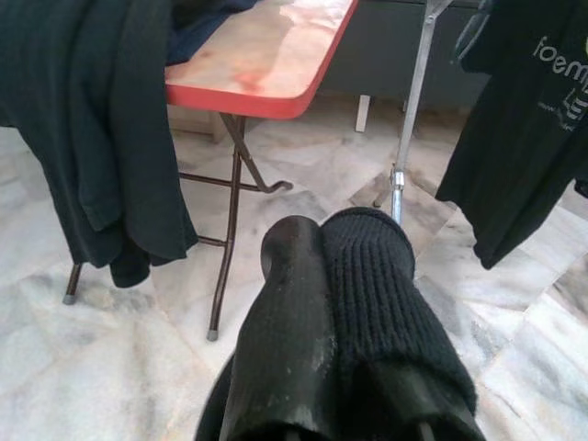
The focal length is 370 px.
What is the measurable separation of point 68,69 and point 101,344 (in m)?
0.760

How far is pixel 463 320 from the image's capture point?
0.948m

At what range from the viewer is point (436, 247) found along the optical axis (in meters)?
1.125

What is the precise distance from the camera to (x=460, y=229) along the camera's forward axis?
118.2cm

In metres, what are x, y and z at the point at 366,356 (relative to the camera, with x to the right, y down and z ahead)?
(0.017, 0.032, 0.087)

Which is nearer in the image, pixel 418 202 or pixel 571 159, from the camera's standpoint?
pixel 571 159

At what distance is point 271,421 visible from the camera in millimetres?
79

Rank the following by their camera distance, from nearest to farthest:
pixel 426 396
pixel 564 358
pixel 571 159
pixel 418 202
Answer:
1. pixel 426 396
2. pixel 571 159
3. pixel 564 358
4. pixel 418 202

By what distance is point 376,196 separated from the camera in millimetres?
1291

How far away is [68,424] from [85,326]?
0.741 ft

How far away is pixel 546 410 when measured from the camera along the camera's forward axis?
799mm

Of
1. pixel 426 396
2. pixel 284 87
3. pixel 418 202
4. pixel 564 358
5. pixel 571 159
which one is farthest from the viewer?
pixel 418 202

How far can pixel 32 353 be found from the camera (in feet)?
2.836

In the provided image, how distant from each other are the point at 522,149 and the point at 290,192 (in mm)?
755

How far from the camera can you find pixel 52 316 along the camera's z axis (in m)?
0.933

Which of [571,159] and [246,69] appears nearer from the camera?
[246,69]

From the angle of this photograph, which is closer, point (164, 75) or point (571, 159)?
point (164, 75)

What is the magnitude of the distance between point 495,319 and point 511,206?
38.0 cm

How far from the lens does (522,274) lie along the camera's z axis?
105.7cm

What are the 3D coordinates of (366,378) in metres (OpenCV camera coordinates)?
(0.017, 0.037, 0.085)

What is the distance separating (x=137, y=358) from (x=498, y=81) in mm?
1000

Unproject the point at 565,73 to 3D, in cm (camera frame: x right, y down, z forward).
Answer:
(44.4, -24.0, 59.9)

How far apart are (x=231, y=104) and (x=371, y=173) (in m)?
1.125
